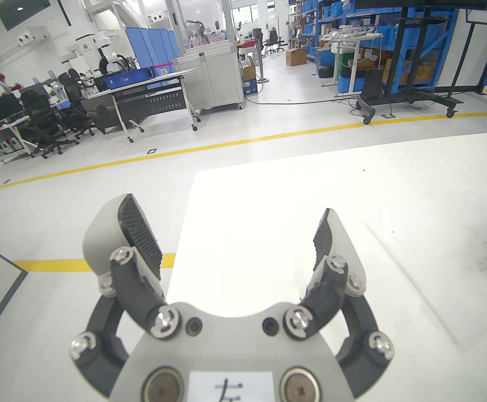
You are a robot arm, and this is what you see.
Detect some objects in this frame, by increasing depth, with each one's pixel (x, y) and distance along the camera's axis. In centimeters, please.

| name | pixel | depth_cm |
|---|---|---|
| white folding table | [245, 246] | 32.3 |
| blue plastic bin | [120, 80] | 230.1 |
| white folding table | [353, 43] | 247.0 |
| blue plastic bin | [343, 83] | 259.2 |
| blue plastic bin | [336, 7] | 264.9 |
| cardboard box | [248, 72] | 318.9 |
| blue plastic bin | [250, 86] | 332.1 |
| cardboard box | [296, 56] | 453.3 |
| black office chair | [273, 44] | 537.2 |

